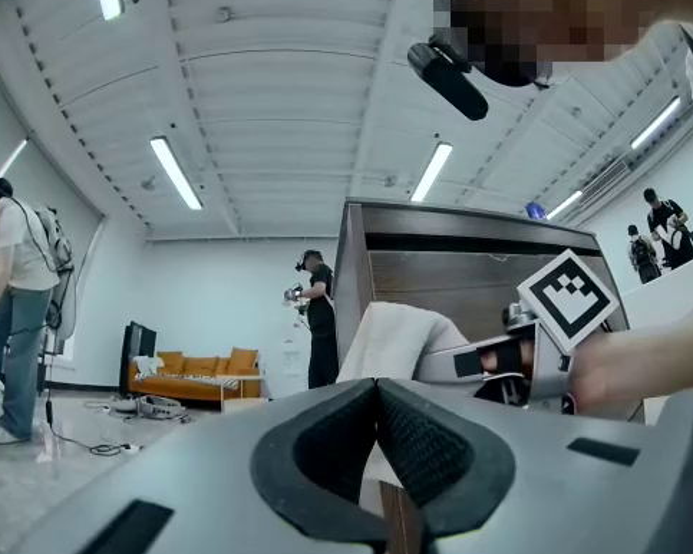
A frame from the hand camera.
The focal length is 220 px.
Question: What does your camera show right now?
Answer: A gripper with dark jaws is in front of a white cloth and a dark wooden piece of furniture, in a bright white room with several people and a sofa in the background.

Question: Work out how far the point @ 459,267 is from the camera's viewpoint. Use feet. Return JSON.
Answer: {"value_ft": 1.0}

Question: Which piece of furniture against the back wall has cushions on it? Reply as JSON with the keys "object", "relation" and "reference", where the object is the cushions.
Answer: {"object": "cushions", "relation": "on", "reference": "sofa"}

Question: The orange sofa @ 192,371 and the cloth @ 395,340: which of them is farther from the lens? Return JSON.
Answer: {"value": "orange sofa"}

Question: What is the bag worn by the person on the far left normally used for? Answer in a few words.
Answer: carrying things on the back

